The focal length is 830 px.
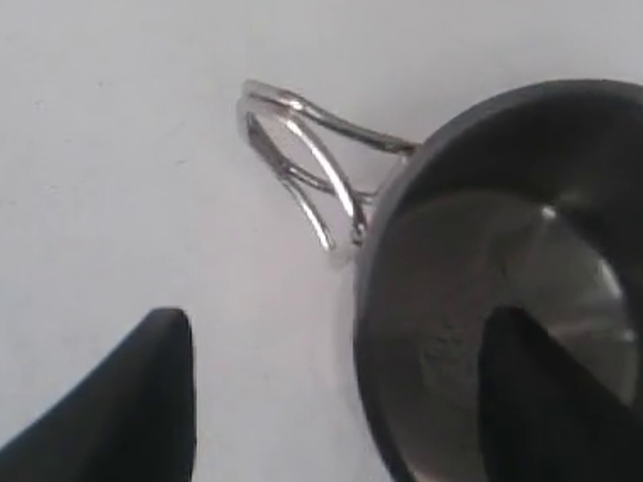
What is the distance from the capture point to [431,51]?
224 millimetres

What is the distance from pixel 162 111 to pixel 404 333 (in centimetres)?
8.0

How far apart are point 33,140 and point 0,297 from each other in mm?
35

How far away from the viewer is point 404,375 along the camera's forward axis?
207 millimetres

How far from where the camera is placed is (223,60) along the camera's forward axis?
8.08 inches

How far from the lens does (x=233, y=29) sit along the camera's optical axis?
0.679ft

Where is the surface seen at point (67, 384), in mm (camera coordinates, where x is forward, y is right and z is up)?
(186, -55, -30)

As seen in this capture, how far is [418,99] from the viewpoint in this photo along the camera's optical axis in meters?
0.221

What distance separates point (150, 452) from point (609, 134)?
11.0 centimetres

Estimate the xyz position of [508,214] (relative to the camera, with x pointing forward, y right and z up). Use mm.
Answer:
(219, 49, 7)

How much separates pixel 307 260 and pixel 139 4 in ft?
0.247

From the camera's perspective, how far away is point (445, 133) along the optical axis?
0.465ft

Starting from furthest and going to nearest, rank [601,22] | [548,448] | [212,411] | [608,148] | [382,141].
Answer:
[601,22], [382,141], [212,411], [608,148], [548,448]

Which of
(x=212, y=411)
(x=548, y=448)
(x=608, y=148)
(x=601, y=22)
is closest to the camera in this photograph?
(x=548, y=448)

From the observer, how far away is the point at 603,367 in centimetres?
22.1

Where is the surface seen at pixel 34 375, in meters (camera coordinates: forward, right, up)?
(0.185, -0.061, -0.028)

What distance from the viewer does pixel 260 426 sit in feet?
0.651

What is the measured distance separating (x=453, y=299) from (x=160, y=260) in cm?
7.4

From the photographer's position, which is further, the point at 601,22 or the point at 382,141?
the point at 601,22

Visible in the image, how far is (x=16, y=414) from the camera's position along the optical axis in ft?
0.599

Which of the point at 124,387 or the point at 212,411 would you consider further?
the point at 212,411

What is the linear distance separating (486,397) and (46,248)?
11.1cm

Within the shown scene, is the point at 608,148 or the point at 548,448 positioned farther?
the point at 608,148
